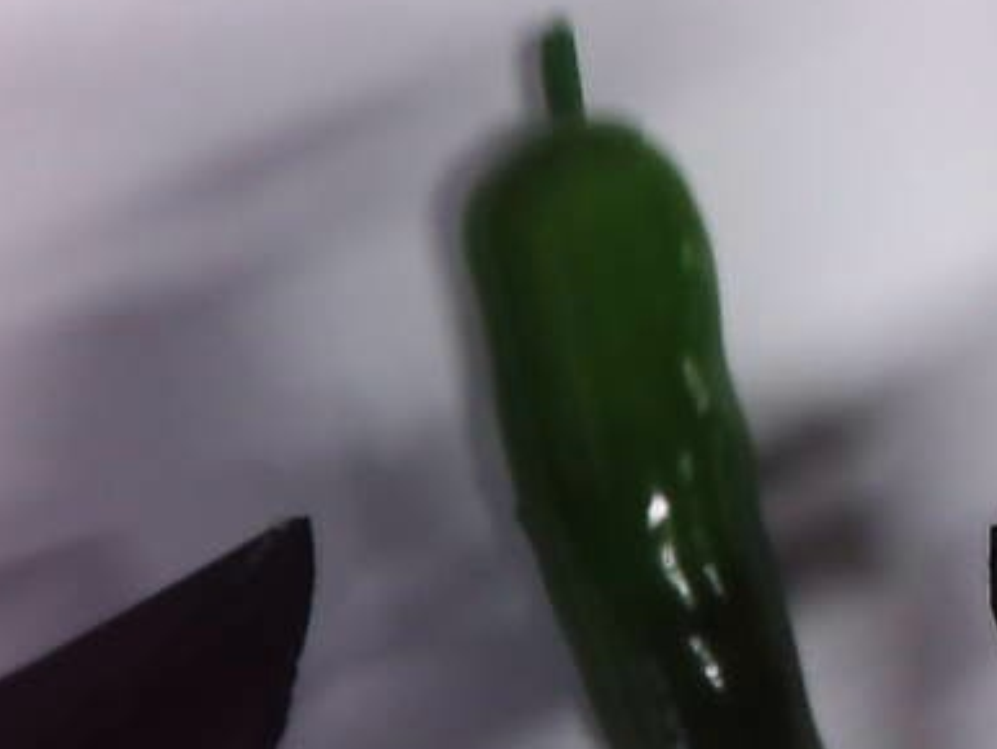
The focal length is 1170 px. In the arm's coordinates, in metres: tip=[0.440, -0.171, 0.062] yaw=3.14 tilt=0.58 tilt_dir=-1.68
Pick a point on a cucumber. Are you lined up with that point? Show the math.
Cucumber: at (639, 520)
Where the gripper would land: (647, 556)
Gap right in the picture: about -0.001 m
Gap up in the picture: about 0.004 m
Picture right, in the arm's axes = (cos(yaw), sin(yaw)) = (cos(3.14), sin(3.14)) = (-1.000, 0.002)
Picture up, in the arm's axes = (-sin(yaw), cos(yaw)) = (-0.002, -1.000)
Move = gap right * picture right + gap up * picture up = -0.001 * (-1.000, 0.002) + 0.004 * (-0.002, -1.000) = (0.001, -0.004) m
New position = tip + move = (0.440, -0.171) + (0.001, -0.004) = (0.441, -0.175) m
Length of the move = sqrt(0.001^2 + (-0.004)^2) = 0.004 m
Lined up (within 0.02 m)? 0.004 < 0.02, so yes
